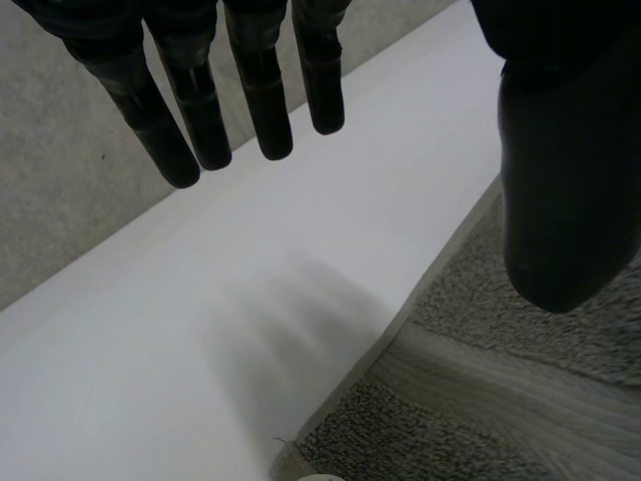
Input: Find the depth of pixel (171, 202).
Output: Estimated at 590 millimetres.
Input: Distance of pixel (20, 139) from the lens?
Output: Approximately 510 millimetres.
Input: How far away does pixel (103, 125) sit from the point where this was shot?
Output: Roughly 553 millimetres from the viewpoint.
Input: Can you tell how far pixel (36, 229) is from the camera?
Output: That's 547 millimetres.
